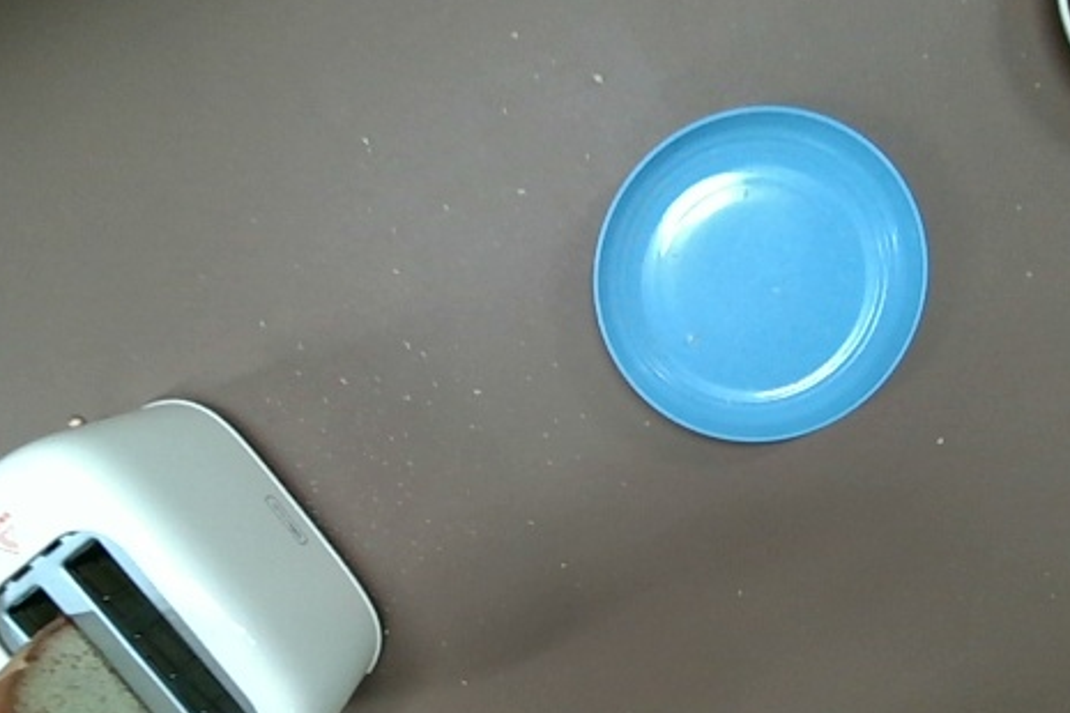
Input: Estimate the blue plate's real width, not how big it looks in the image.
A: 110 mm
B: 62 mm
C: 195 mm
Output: C
